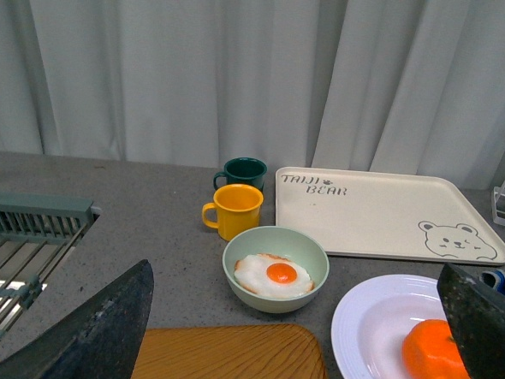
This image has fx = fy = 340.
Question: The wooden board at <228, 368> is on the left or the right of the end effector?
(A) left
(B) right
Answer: A

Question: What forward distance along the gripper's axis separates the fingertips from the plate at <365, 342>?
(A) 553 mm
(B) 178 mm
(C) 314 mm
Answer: B

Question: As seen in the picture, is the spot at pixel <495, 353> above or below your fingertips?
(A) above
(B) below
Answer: B

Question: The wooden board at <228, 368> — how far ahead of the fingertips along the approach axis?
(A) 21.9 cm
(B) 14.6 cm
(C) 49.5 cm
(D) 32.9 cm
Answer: B

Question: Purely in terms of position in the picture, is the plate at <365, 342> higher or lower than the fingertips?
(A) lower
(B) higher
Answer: A

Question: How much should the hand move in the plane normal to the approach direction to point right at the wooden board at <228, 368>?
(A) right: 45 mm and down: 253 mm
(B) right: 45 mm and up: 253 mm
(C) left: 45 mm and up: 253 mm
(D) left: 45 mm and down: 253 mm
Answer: D

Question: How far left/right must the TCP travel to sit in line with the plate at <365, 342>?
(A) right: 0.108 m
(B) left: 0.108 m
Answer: A

